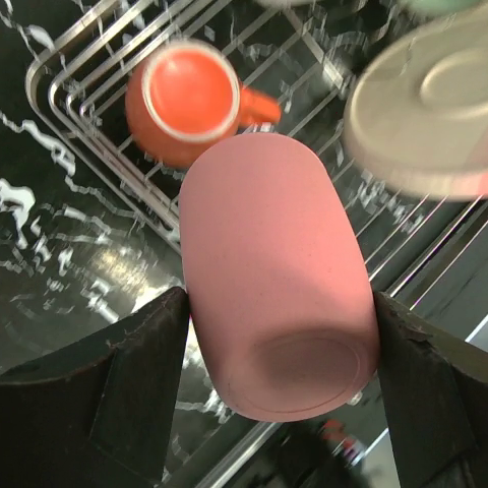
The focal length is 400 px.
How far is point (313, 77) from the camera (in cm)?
39.1
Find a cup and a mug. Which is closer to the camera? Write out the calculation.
Cup: at (188, 102), depth ~ 23.6 cm
Mug: at (279, 284), depth ~ 11.5 cm
Depths: 11.5 < 23.6
Answer: mug
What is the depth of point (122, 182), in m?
0.349
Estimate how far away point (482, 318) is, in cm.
50.6
